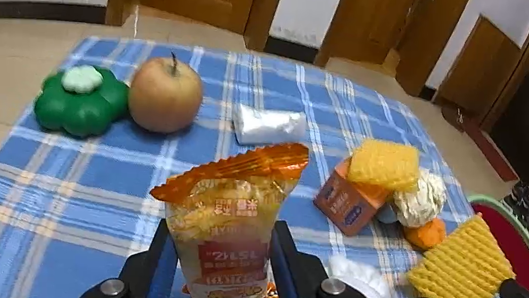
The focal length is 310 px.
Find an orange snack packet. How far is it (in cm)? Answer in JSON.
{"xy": [224, 205], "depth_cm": 10.0}
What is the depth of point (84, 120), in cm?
24.6
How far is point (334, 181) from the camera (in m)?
0.24
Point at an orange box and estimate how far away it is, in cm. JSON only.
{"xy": [350, 205], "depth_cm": 23.4}
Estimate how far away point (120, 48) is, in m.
0.39
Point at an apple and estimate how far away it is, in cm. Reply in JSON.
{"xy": [164, 88], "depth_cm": 25.1}
